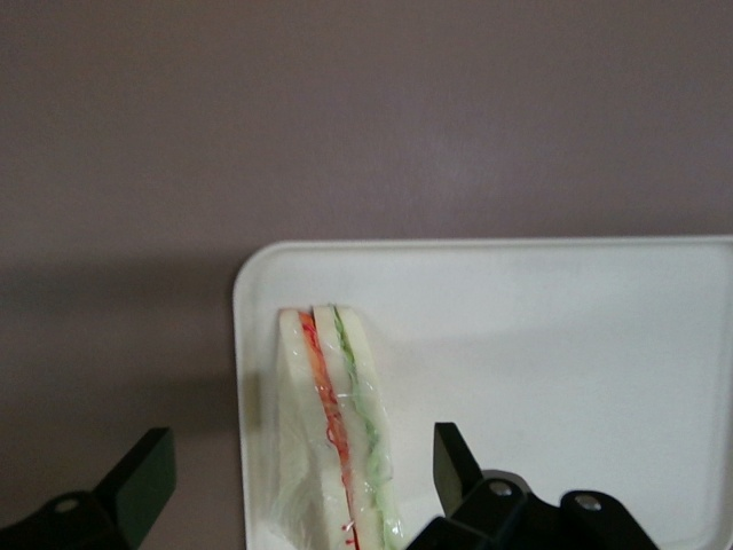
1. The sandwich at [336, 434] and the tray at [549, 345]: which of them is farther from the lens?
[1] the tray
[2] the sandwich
1
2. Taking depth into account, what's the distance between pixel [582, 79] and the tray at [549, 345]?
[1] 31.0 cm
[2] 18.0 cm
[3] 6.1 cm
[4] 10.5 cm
2
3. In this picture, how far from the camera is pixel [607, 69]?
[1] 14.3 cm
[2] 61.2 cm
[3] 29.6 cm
3
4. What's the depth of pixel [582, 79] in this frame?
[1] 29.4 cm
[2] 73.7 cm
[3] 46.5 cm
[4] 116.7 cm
1
